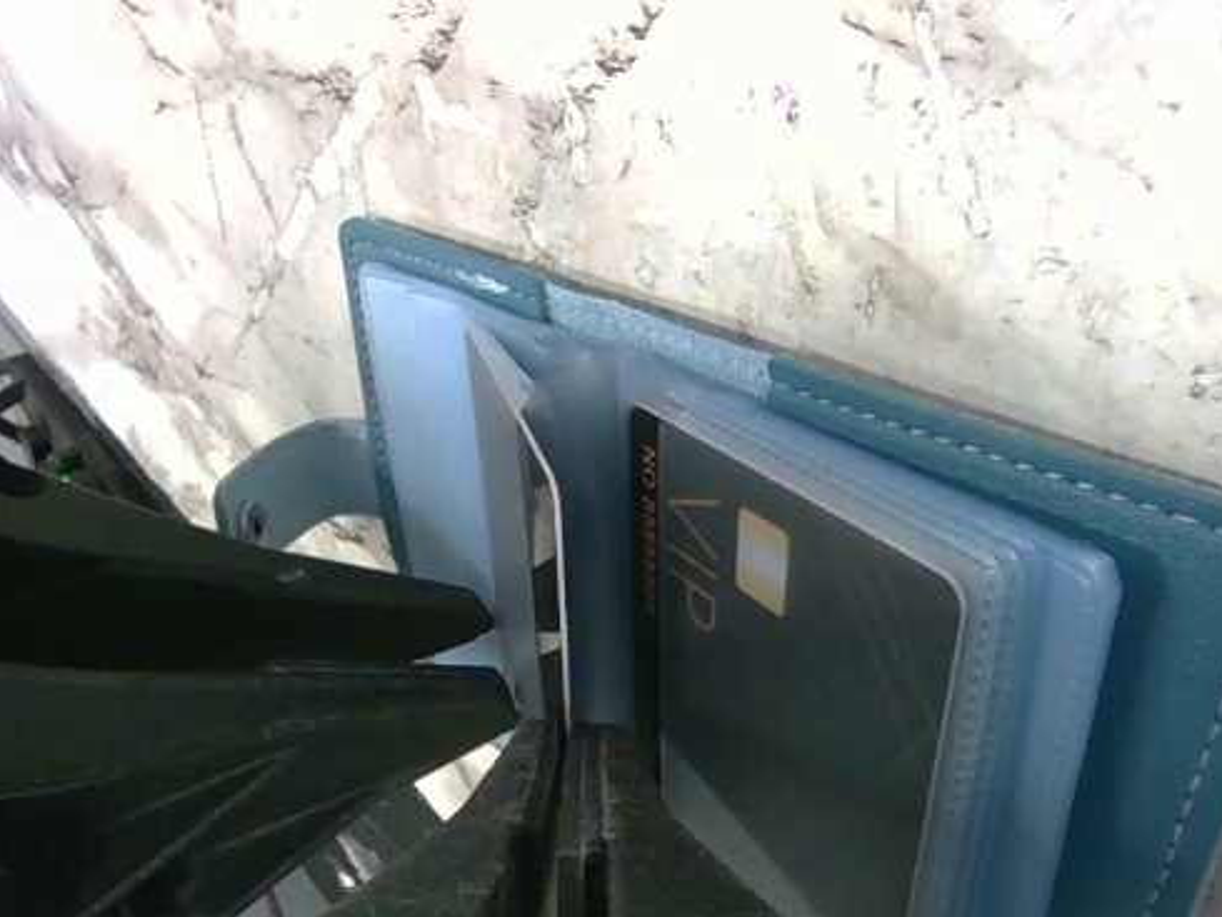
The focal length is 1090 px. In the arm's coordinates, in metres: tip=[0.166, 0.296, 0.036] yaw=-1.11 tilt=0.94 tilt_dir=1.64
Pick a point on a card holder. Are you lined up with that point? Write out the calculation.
Card holder: at (1220, 560)
Where the gripper would land if lowered vertically: (703, 675)
Offset right in the image ≈ 0.065 m
Offset up in the image ≈ 0.050 m
Image right, in the arm's axes = (cos(yaw), sin(yaw)) = (cos(-1.11), sin(-1.11)) = (0.445, -0.896)
Image up, in the arm's axes = (-sin(yaw), cos(yaw)) = (0.896, 0.445)
Move = offset right × image right + offset up × image up = 0.065 × (0.445, -0.896) + 0.050 × (0.896, 0.445) = (0.074, -0.036) m
New position = tip + move = (0.166, 0.296) + (0.074, -0.036) = (0.240, 0.260) m
Distance to move = √(0.074² + (-0.036)²) = 0.082 m
Lined up (within 0.02 m)? 0.082 ≥ 0.02, so no
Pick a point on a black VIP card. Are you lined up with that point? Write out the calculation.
Black VIP card: at (795, 618)
Where the gripper would land if lowered vertically: (703, 675)
Offset right in the image ≈ 0.030 m
Offset up in the image ≈ 0.031 m
Image right, in the arm's axes = (cos(yaw), sin(yaw)) = (cos(-1.11), sin(-1.11)) = (0.445, -0.896)
Image up, in the arm's axes = (-sin(yaw), cos(yaw)) = (0.896, 0.445)
Move = offset right × image right + offset up × image up = 0.030 × (0.445, -0.896) + 0.031 × (0.896, 0.445) = (0.041, -0.013) m
New position = tip + move = (0.166, 0.296) + (0.041, -0.013) = (0.207, 0.283) m
Distance to move = √(0.041² + (-0.013)²) = 0.043 m
Lined up (within 0.02 m)? 0.043 ≥ 0.02, so no
